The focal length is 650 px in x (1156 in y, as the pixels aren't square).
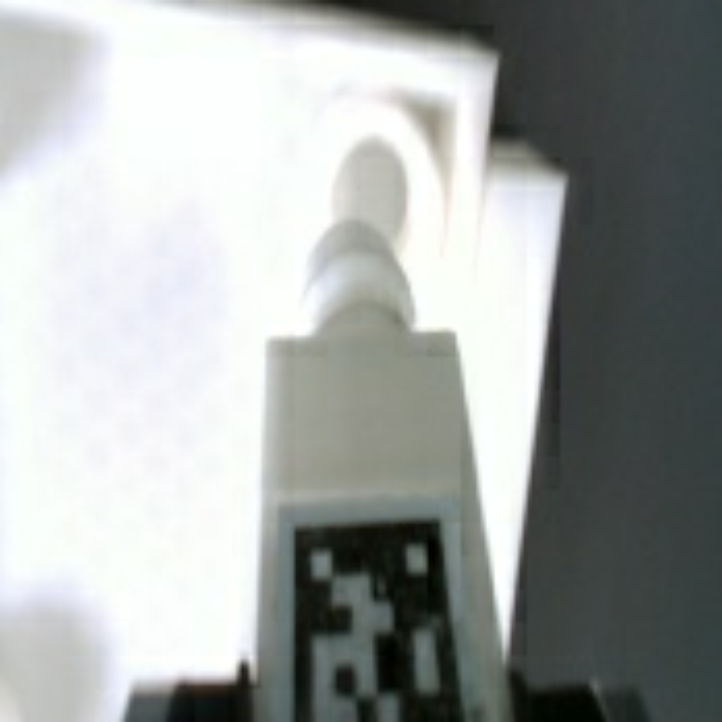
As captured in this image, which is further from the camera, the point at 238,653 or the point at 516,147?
the point at 238,653

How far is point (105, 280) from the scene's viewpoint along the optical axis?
0.596 ft

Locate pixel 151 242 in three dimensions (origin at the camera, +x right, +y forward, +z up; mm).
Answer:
(-59, 181, 19)

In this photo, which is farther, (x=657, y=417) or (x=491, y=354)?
(x=657, y=417)

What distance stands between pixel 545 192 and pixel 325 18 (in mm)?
61

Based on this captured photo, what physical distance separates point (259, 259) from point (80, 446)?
0.062 m

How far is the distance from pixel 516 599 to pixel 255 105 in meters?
0.125

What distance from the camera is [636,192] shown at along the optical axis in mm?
199

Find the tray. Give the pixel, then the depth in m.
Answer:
(114,425), 0.190 m

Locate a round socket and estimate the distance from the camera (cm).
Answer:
(379,143), 17.7 cm

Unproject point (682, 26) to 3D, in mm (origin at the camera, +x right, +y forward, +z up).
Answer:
(91, 191, 53)

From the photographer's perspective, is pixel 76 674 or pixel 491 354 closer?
pixel 491 354

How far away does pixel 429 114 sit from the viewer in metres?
0.170

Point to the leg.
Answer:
(379, 466)

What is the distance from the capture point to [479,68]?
16.0cm

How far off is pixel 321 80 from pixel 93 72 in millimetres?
60

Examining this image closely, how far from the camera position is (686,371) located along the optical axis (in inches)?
8.38

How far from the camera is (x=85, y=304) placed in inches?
7.17

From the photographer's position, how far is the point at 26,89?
0.550ft

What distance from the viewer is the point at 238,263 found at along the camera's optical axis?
0.609ft
